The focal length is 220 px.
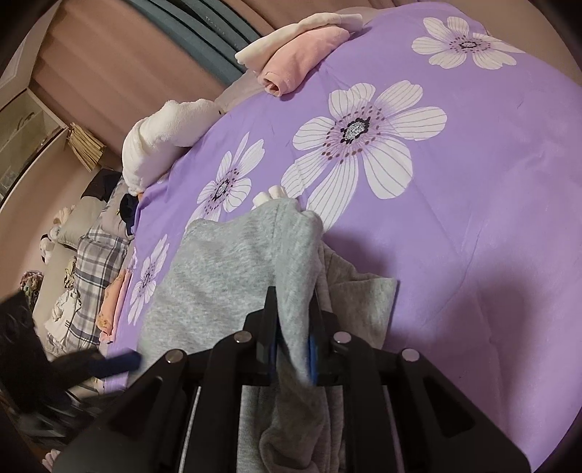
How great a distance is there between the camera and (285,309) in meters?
0.095

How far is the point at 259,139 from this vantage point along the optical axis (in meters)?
0.415

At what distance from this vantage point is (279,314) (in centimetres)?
9.7

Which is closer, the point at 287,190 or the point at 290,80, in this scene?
the point at 287,190

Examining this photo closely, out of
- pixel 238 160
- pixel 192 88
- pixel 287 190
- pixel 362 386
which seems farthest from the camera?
pixel 192 88

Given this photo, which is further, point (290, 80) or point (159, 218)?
point (159, 218)

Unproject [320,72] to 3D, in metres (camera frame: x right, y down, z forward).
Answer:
(0.056, -0.326, 0.350)

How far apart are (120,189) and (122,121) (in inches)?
24.71

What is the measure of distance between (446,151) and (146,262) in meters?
0.743

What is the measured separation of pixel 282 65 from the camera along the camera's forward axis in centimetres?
33.6

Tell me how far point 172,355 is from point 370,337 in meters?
0.110

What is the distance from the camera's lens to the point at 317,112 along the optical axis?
0.327m

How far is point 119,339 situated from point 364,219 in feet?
2.380

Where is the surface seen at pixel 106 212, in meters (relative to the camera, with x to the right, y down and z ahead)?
(-1.062, -0.145, 0.940)

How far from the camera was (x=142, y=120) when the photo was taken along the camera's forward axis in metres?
0.543

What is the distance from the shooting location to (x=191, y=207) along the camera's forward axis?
51.1 cm

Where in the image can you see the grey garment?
[226, 277]

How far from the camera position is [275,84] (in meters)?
0.378
